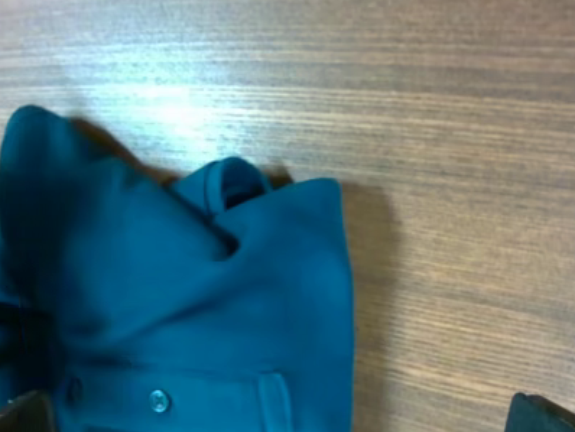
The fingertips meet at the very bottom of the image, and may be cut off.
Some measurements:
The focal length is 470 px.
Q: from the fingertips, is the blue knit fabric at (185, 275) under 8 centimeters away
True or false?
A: False
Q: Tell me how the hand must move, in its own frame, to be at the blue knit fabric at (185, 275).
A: Left: 5.4 centimeters / down: 4.1 centimeters / forward: 13.5 centimeters
